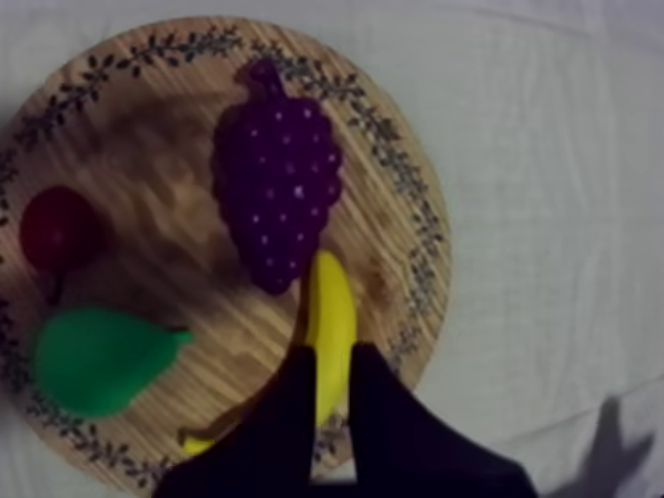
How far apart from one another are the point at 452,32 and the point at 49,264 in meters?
0.325

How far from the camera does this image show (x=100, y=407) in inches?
10.03

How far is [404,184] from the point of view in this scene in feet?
1.134

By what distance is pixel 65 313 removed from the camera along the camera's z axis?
10.20 inches

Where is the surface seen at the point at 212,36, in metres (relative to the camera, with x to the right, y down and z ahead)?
(-0.076, -0.137, 0.304)

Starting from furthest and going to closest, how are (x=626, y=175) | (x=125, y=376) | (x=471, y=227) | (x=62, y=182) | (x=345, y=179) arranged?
1. (x=626, y=175)
2. (x=471, y=227)
3. (x=345, y=179)
4. (x=62, y=182)
5. (x=125, y=376)

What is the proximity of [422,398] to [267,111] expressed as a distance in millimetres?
234

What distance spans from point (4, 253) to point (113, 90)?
4.91 inches

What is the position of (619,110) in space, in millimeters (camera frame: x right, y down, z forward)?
(274, -132, 420)

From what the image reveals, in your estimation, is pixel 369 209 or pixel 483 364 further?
pixel 483 364

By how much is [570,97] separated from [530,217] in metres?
0.118

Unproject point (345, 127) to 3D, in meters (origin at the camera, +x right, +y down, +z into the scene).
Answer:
(0.009, -0.080, 0.334)

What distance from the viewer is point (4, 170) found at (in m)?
0.272

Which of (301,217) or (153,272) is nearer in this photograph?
(301,217)

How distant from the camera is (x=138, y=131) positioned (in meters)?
0.302

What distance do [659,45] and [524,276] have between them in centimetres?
31.6

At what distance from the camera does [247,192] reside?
11.20 inches

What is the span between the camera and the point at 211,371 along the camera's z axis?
326 mm

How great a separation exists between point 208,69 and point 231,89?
0.020m

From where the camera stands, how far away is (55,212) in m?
0.254

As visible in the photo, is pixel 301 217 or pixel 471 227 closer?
pixel 301 217

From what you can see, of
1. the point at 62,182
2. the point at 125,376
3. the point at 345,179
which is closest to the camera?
the point at 125,376

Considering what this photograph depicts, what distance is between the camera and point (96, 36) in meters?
0.292
